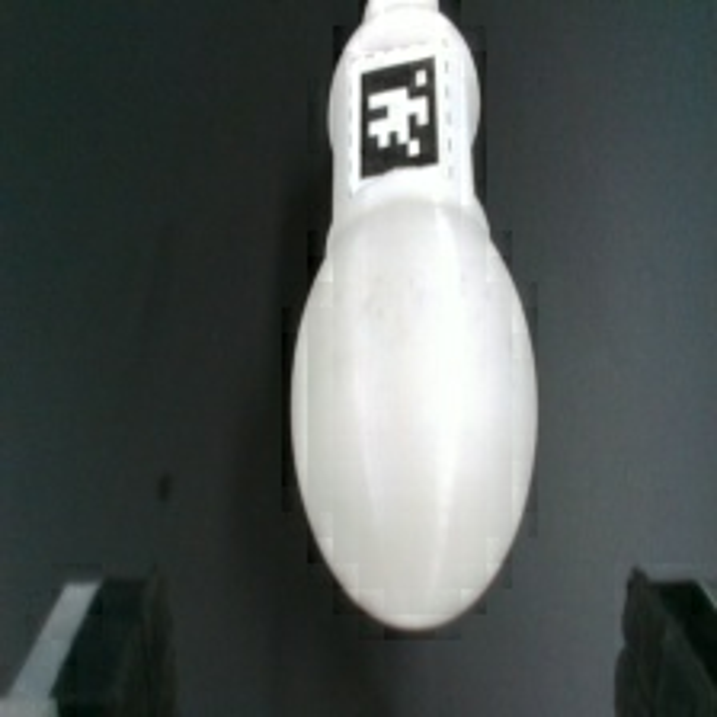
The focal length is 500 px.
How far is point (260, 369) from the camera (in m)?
0.160
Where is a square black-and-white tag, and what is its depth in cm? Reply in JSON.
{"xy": [401, 120], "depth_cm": 13.0}
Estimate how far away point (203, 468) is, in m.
0.154
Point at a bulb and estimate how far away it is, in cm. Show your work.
Location: (411, 385)
Endpoints: (302, 315), (523, 315)
Span in pixels = 523 - 302 = 221 px
Actual span ~ 5.1 cm
Depth = focal length * actual span / span in pixels = 500 * 5.1 / 221 = 11.5 cm
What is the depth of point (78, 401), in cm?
15.7
